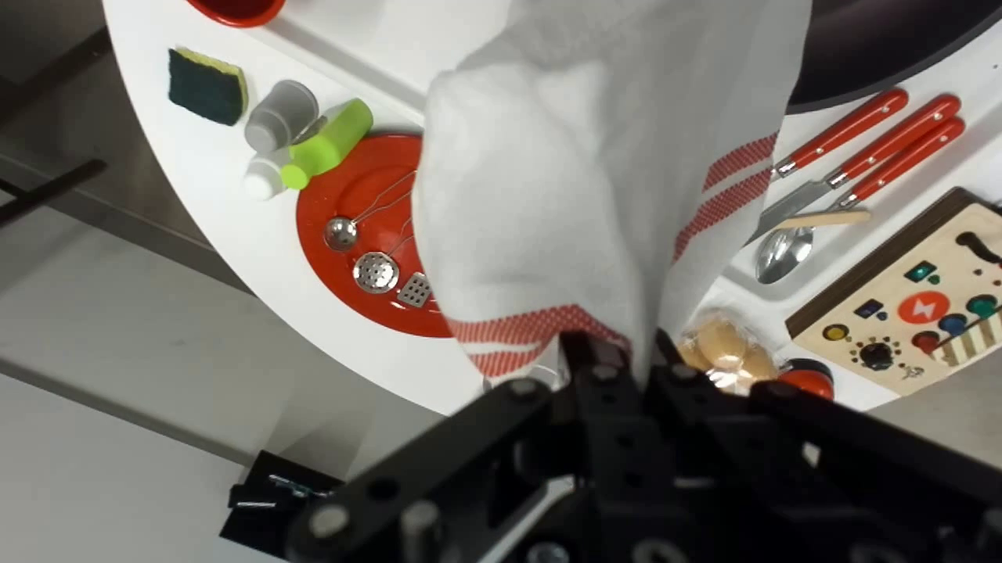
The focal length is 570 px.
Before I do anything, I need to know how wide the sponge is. 7.0 cm
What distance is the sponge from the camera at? 51.2 cm
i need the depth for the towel 14.5 cm
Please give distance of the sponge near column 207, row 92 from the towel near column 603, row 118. 48.2 cm
